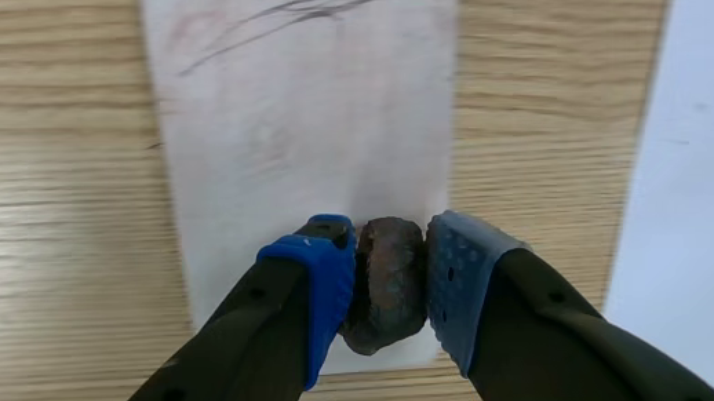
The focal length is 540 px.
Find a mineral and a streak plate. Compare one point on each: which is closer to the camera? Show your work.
Mineral: pixel (381, 298), depth ≈ 13.0 cm
Streak plate: pixel (310, 130), depth ≈ 10.7 cm
Comparison: 10.7 < 13.0
Closer to the camera: streak plate
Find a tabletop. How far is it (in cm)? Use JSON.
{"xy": [21, 171], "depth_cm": 12.0}
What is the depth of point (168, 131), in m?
0.10
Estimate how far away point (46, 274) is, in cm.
13.1
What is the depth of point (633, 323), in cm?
15.1
